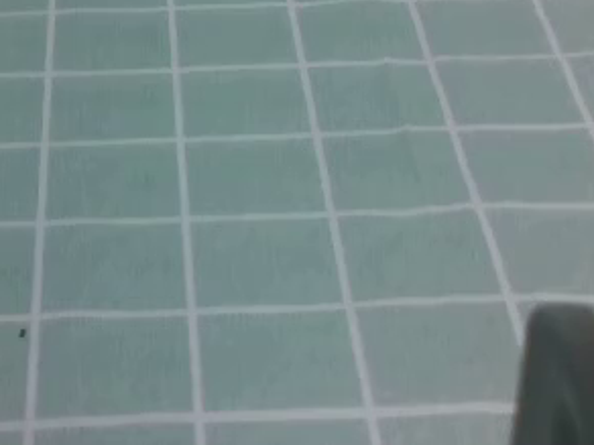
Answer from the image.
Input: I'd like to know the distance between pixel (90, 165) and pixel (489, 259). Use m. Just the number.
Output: 0.139
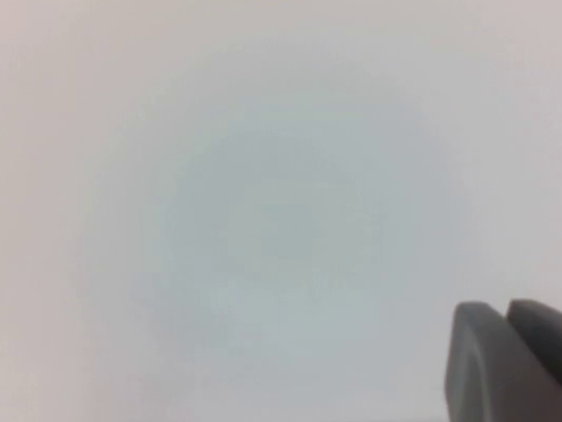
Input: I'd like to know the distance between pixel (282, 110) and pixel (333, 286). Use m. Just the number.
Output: 0.183
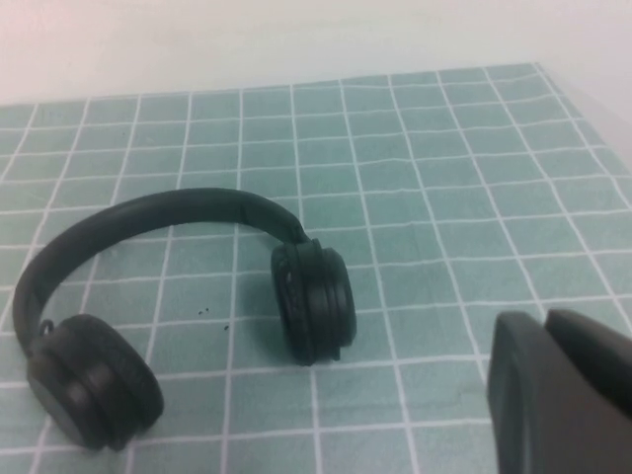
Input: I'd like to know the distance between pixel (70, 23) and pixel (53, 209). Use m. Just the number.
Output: 0.199
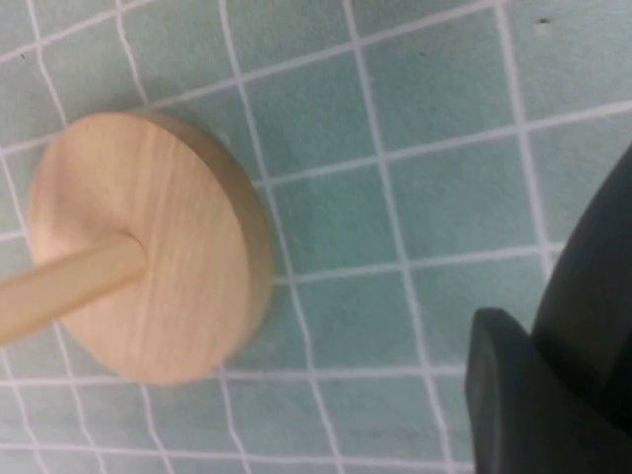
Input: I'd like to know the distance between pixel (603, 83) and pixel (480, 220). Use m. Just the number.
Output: 0.059
